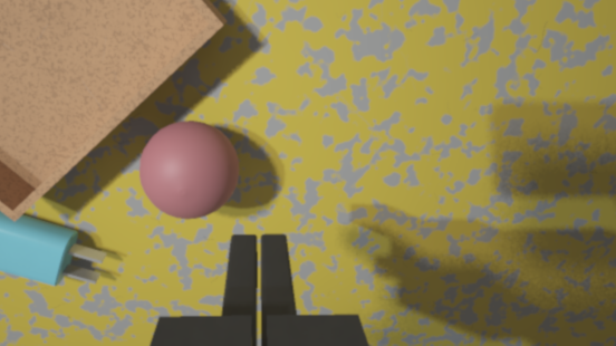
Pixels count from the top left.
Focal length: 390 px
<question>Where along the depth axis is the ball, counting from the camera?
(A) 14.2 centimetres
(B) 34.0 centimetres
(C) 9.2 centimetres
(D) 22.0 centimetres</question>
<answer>(A)</answer>
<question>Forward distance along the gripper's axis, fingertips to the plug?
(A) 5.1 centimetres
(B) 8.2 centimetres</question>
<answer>(A)</answer>
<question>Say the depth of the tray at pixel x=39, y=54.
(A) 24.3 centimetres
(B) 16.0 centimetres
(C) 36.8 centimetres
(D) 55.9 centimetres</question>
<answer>(B)</answer>
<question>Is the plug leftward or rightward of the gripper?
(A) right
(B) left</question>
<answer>(B)</answer>
